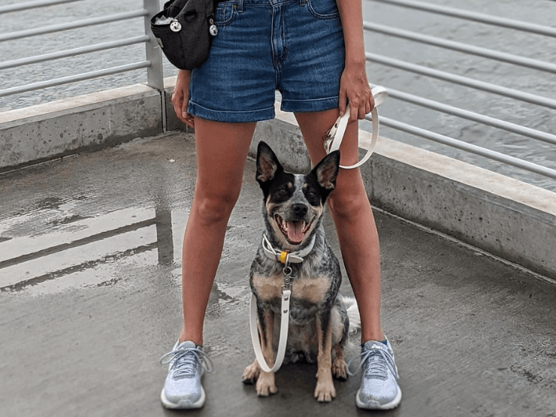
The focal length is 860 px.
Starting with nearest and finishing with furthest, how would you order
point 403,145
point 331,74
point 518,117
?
point 331,74, point 403,145, point 518,117

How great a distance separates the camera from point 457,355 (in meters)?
3.74

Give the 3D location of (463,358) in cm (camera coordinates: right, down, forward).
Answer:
(80, 65, 371)

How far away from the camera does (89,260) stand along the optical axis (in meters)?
4.62

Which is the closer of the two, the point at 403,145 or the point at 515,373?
the point at 515,373

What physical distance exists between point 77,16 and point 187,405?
9.82 meters

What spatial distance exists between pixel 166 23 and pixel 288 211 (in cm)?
83

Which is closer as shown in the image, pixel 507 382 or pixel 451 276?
pixel 507 382

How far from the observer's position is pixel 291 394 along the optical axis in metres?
3.49

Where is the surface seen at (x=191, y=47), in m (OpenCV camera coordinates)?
(-0.31, -0.57, 3.07)

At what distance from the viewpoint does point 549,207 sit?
4.37m

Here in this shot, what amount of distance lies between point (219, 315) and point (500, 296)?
1.38m

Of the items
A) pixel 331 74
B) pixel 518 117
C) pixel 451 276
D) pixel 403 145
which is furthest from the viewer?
pixel 518 117

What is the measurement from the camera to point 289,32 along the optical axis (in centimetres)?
312

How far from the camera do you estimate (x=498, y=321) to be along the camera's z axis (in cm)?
400

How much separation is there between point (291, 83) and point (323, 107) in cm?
15

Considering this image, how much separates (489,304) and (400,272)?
1.71 feet

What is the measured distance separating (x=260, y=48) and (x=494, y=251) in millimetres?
2061

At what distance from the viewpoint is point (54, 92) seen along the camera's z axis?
28.2ft

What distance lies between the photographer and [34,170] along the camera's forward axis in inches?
225

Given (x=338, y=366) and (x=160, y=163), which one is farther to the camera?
(x=160, y=163)

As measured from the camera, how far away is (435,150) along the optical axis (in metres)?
9.09

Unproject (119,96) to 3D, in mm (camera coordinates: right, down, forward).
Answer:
(-1132, -797, 6124)
